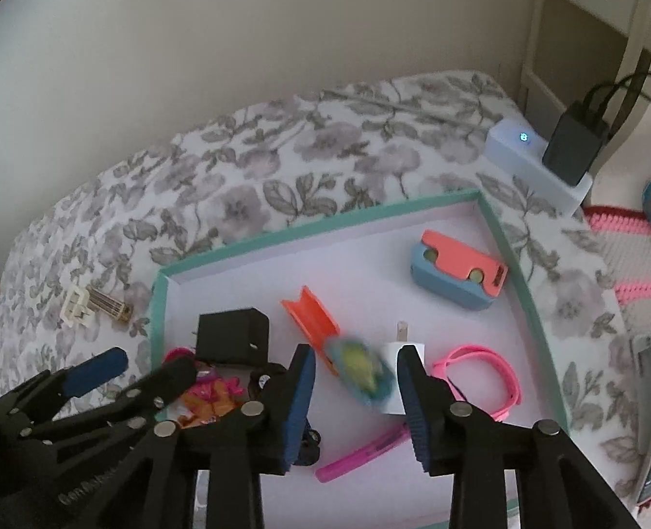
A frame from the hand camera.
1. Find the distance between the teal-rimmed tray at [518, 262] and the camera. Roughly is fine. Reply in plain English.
Somewhere near 18 centimeters.
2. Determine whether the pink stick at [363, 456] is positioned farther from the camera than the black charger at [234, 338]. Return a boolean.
false
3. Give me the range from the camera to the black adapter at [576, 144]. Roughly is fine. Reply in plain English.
Estimated at 16 centimeters.
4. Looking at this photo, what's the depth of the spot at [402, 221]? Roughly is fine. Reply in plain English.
About 24 centimeters from the camera.
